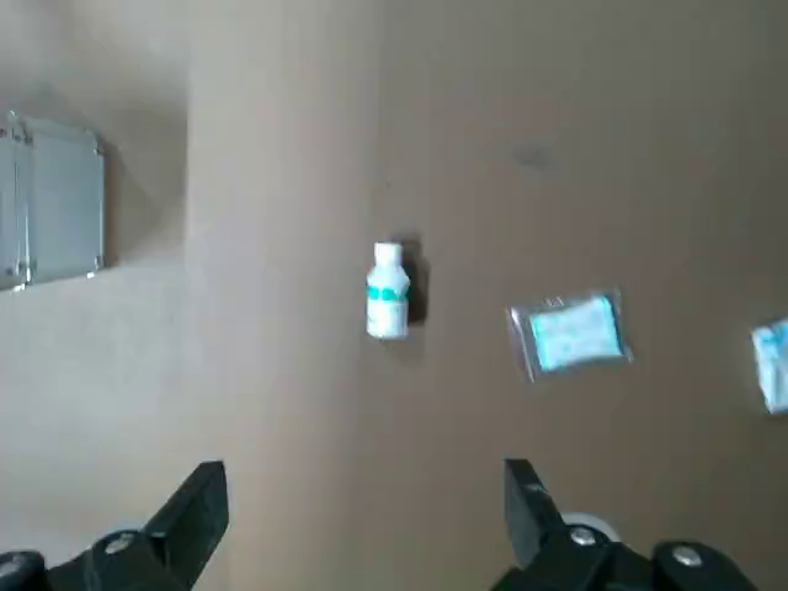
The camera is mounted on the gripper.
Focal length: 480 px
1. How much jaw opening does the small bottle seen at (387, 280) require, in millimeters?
42 mm.
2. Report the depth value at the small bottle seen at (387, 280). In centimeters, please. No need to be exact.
50 cm.
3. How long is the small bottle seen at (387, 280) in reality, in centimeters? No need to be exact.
10 cm.
